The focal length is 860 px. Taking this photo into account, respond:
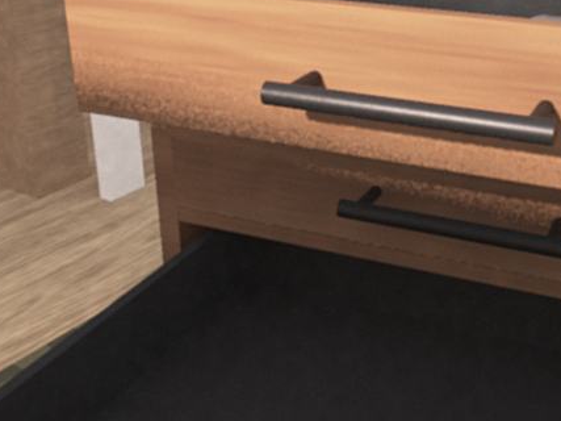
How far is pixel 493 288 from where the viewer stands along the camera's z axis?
0.575 m

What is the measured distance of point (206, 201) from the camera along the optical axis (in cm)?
57.4

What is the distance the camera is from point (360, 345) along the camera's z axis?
587mm

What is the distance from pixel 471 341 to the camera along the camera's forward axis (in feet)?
1.918

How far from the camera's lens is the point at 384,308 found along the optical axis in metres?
0.624

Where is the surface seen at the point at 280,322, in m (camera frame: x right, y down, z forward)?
(0.000, 0.080, 0.617)

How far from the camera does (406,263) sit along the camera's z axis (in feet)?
1.753

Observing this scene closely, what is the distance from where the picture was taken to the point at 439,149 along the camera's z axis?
1.283ft

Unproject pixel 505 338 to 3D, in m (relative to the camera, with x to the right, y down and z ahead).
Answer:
(0.155, 0.089, 0.586)

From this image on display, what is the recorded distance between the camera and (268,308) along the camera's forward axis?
25.02 inches

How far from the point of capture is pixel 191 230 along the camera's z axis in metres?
0.625

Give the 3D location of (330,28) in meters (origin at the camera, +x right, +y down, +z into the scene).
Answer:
(0.023, -0.084, 0.393)
